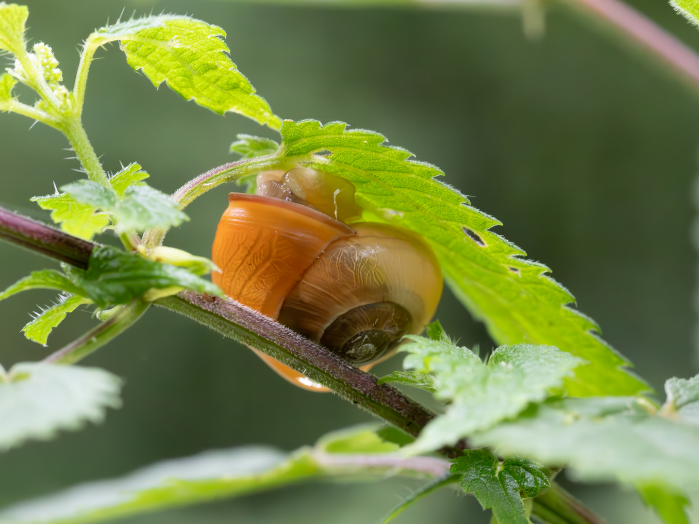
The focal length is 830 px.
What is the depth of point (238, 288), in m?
0.073
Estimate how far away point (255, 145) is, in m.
0.072
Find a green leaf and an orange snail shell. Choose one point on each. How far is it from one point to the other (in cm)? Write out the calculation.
Green leaf: at (463, 249), depth ≈ 7.3 cm
Orange snail shell: at (325, 271), depth ≈ 7.4 cm
Difference in the image plane ≈ 1.2 cm
Depth difference = 7.4 − 7.3 = 0.1 cm
Total distance = √(difference in the image plane² + depth difference²) = √(1.2² + 0.1²) = 1.2 cm
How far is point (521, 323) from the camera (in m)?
0.076
